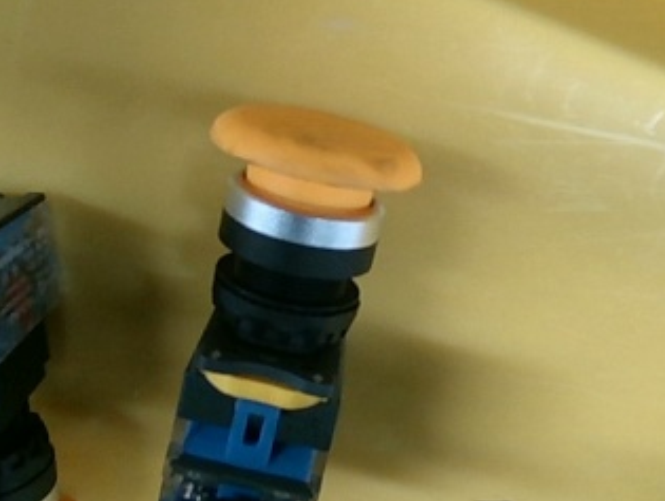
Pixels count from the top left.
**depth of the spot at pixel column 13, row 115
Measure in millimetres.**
~167 mm.

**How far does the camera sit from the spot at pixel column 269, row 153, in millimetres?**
~139 mm.

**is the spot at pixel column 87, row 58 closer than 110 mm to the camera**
No.

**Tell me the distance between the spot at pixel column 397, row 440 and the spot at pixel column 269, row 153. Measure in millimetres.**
~80 mm.

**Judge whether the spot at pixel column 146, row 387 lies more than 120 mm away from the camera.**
Yes.

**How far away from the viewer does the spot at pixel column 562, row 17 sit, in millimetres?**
~154 mm.

